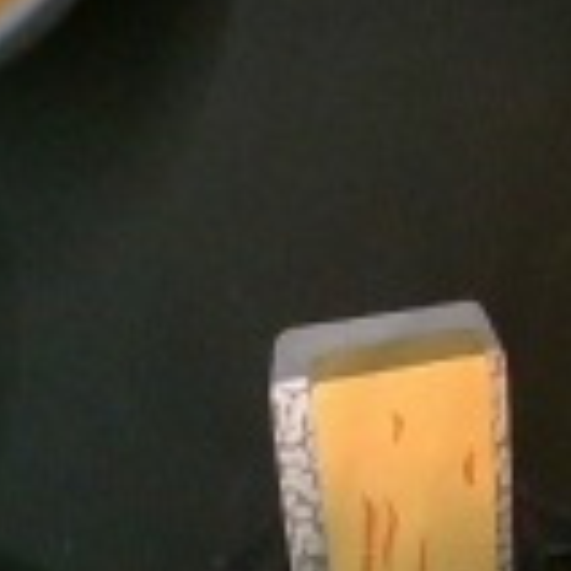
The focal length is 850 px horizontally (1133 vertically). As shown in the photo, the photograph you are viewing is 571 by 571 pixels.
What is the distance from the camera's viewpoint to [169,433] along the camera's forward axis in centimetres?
25.8

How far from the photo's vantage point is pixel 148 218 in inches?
10.01

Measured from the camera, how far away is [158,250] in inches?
10.03

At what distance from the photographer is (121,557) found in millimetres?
259

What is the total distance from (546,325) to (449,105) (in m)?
0.060

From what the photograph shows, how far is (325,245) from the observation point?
257 millimetres

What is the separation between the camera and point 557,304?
26.0cm

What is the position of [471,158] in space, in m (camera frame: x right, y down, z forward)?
(0.057, -0.029, 0.256)

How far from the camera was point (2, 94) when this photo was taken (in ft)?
0.824

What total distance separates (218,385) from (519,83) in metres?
0.114

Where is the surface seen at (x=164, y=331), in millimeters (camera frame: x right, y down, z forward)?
(-35, 11, 256)

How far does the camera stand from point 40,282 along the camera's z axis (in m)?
0.254

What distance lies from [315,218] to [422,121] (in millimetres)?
39

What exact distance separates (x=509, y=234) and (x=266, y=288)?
0.247ft

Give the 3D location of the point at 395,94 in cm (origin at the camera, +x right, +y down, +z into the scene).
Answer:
(3.3, -4.2, 25.5)

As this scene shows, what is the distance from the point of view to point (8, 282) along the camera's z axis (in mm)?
254

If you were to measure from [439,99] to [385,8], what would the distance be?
2.5 centimetres

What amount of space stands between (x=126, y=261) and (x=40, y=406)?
41 millimetres
